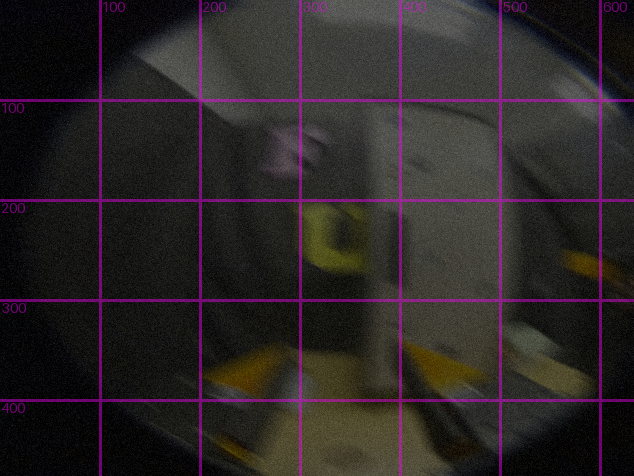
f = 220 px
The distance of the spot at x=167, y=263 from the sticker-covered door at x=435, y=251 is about 92.1 centimetres.
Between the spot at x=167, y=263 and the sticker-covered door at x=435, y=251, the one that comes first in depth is the sticker-covered door at x=435, y=251.
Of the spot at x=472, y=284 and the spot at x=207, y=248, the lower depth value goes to the spot at x=472, y=284.
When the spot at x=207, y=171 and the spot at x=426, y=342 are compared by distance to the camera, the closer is the spot at x=426, y=342.
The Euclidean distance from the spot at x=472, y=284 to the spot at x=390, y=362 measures 27.0 centimetres.
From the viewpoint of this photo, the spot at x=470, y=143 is 36.9 centimetres away.
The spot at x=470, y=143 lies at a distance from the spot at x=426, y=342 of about 55.4 centimetres.
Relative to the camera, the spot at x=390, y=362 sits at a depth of 37.2 centimetres.
